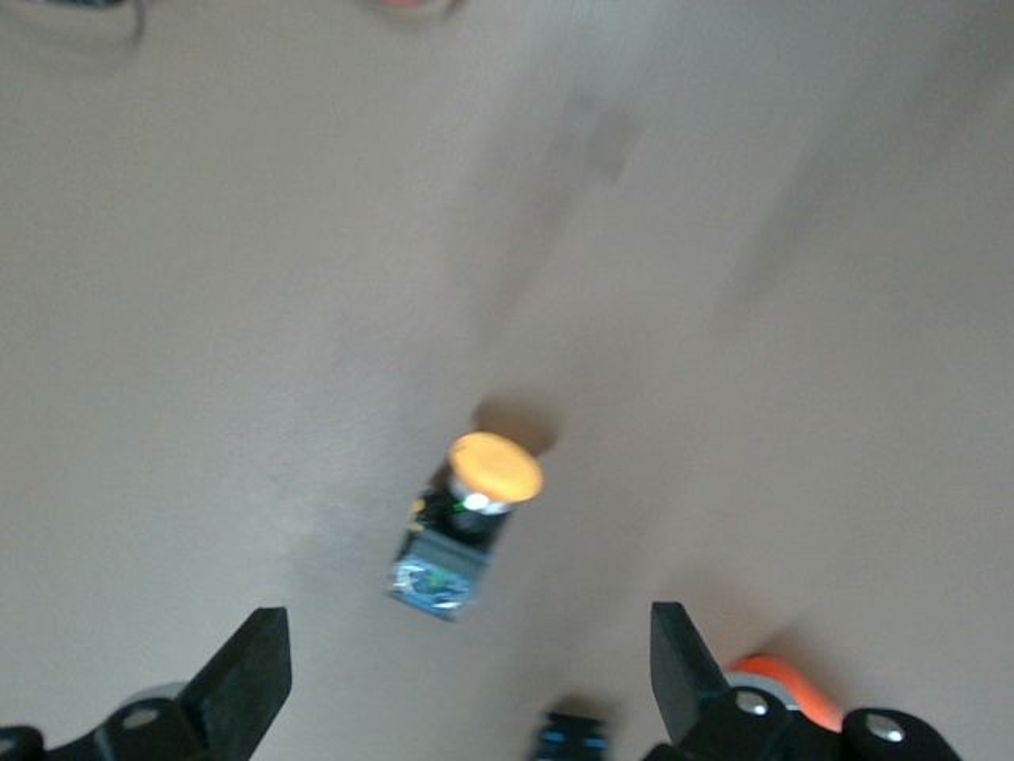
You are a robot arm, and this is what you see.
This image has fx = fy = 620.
The orange-yellow button at (491, 463) has a width of 4 cm.
